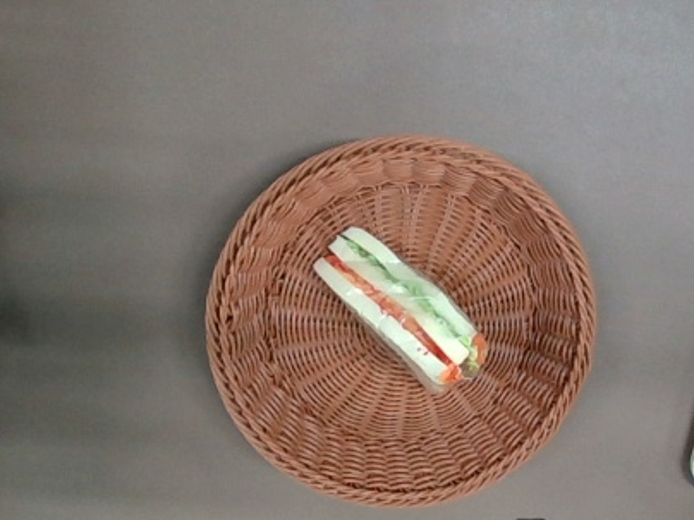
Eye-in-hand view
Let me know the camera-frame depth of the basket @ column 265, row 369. Approximately 53.9 centimeters.
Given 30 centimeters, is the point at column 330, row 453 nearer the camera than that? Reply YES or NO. NO.
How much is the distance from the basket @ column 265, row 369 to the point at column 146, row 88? Approximately 22.9 centimeters.
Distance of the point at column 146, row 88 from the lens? Approximately 50.7 centimeters.
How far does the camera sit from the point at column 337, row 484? Approximately 52.2 centimeters.
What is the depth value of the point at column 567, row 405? Approximately 51.2 centimeters.
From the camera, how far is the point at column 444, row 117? Approximately 51.2 centimeters.
